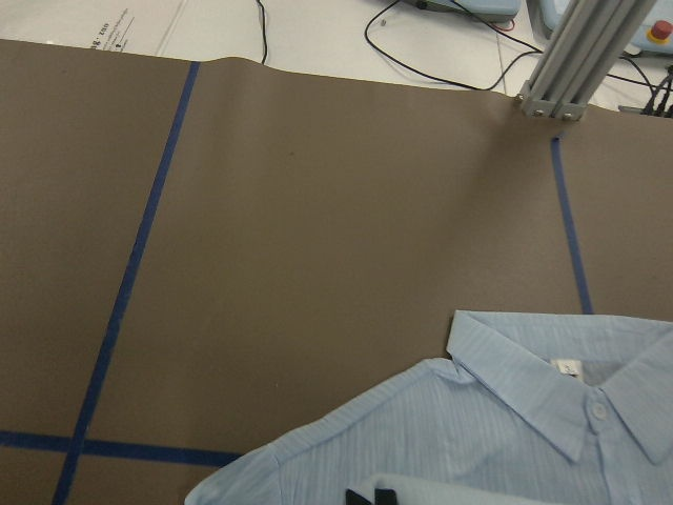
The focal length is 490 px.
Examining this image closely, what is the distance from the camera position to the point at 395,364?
0.40m

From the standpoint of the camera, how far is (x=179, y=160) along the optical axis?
1.568 feet

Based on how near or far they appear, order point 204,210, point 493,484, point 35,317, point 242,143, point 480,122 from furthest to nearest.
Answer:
point 480,122 > point 242,143 > point 204,210 > point 35,317 > point 493,484

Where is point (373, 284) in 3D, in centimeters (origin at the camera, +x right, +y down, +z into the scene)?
(3.2, 2.6, 43.2)

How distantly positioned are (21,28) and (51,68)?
0.826 feet

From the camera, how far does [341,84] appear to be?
1.792ft

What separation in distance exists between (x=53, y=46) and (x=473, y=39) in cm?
58.6

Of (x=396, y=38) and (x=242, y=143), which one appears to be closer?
(x=242, y=143)

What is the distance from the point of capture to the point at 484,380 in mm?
396

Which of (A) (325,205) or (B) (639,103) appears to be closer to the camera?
(A) (325,205)

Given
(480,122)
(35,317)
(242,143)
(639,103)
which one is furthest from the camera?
(639,103)

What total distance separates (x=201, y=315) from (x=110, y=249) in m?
0.10

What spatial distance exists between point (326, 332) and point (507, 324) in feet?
0.52

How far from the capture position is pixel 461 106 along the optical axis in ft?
1.79

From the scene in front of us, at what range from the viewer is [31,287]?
1.321ft

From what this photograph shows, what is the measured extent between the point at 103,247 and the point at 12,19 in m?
0.51

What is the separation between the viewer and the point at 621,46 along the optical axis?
1.520ft

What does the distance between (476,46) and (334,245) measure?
1.625 feet

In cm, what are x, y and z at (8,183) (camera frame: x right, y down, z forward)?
(-30.3, -6.6, 44.9)

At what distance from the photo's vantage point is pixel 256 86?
532 millimetres

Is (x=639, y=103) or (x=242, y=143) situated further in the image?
(x=639, y=103)

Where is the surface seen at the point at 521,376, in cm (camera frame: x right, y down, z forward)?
(15.1, 9.9, 40.0)

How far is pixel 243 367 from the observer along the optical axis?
385mm
